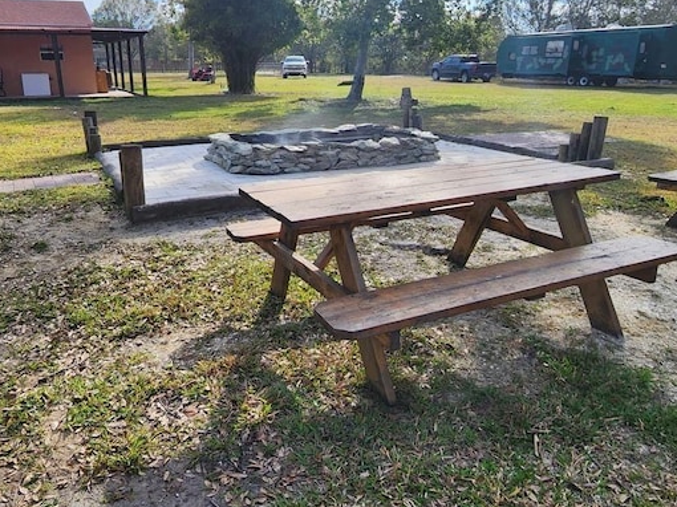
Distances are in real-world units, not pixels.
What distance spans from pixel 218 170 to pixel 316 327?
3.60 metres

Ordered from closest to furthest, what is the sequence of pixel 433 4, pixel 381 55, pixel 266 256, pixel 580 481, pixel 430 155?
1. pixel 580 481
2. pixel 266 256
3. pixel 430 155
4. pixel 433 4
5. pixel 381 55

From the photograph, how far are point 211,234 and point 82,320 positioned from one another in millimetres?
1495

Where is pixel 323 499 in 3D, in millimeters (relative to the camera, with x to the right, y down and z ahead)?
(-51, 785, 1727)

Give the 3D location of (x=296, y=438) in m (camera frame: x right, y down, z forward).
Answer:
(-0.16, 0.69, 2.00)

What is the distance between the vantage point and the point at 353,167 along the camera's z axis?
6126 millimetres

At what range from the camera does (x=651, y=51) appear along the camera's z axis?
21.1 metres

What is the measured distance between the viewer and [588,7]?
37.3 m

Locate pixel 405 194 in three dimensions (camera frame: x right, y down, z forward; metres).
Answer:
(0.32, -0.28, 2.52)

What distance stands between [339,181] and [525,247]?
6.32 feet

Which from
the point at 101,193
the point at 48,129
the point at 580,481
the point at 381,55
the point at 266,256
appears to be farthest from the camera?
the point at 381,55

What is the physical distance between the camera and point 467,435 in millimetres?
2022

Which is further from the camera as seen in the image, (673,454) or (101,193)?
(101,193)

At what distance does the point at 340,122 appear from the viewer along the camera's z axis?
10.9 metres

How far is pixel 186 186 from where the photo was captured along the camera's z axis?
5.18 meters

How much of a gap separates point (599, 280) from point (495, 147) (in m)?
5.12

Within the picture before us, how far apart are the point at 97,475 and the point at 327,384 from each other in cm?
94

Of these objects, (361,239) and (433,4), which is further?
(433,4)

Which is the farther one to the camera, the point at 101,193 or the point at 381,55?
the point at 381,55

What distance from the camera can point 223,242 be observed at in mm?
3993

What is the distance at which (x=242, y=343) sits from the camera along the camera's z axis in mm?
2631

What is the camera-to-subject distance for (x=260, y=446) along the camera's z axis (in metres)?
1.96

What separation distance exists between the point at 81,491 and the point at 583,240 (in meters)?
2.55
